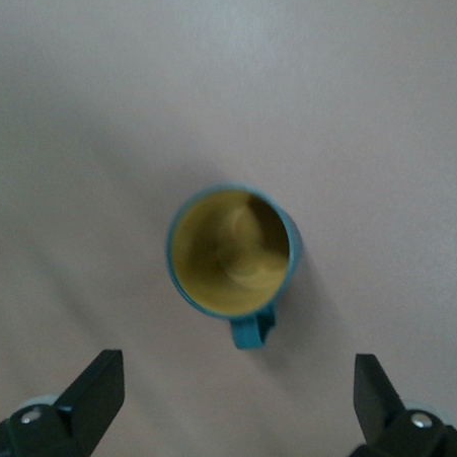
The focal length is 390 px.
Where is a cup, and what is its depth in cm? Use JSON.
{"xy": [233, 242], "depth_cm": 33.2}
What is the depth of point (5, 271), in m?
0.37
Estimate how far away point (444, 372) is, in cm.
30.4
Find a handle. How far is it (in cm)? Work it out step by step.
Location: (251, 330)
Edge pixels: (250, 316), (262, 345)
Apparent span = sqrt((262 - 250)^2 + (345 - 316)^2) = 31 px
Real span ≈ 2.0 cm
Distance = focal length * real span / apparent span = 390 * 2.0 / 31 = 25.2 cm
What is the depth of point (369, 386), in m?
0.13
